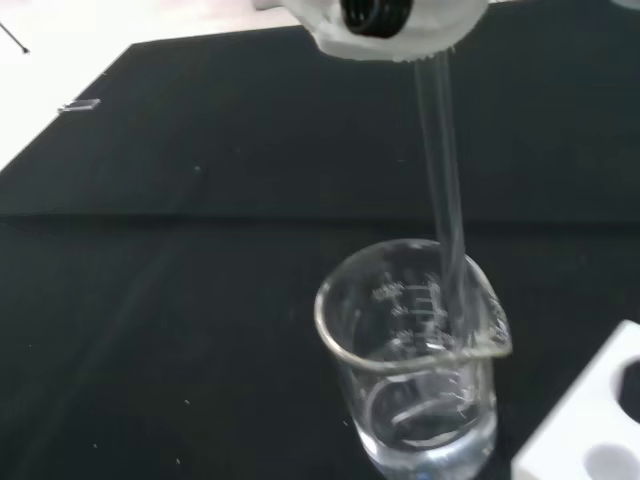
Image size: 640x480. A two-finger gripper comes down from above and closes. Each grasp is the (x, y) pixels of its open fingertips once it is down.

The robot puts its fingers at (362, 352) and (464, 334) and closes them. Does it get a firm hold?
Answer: No

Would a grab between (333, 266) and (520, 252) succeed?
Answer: No

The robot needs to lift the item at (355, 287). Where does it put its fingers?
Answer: [[307, 364], [523, 322]]

